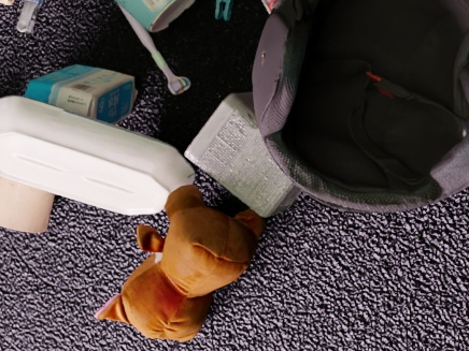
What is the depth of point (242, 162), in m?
1.039
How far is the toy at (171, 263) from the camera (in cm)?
110.3
